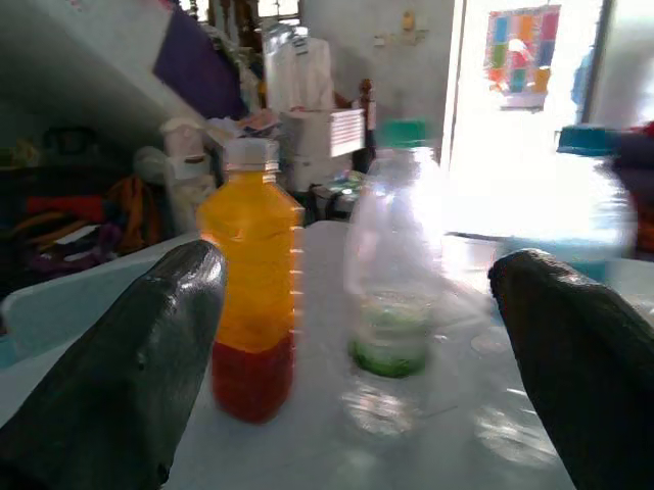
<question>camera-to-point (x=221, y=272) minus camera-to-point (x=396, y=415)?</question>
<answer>Approx. -203 millimetres.</answer>
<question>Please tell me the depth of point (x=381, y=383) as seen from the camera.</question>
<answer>Approx. 294 millimetres.</answer>
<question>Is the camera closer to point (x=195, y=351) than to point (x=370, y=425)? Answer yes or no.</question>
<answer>Yes.</answer>
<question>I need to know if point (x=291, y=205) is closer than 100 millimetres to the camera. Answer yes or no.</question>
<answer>No.</answer>
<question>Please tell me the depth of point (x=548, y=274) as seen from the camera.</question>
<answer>Approx. 82 millimetres.</answer>
